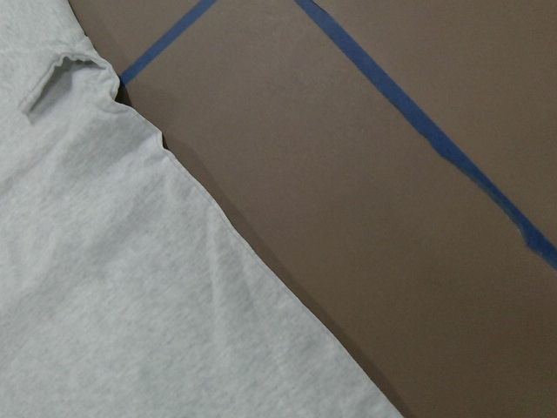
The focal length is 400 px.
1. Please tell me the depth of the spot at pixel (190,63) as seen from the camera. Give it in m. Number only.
0.260
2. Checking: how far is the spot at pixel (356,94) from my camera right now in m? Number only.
0.226
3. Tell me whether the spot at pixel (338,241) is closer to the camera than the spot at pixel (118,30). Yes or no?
Yes.
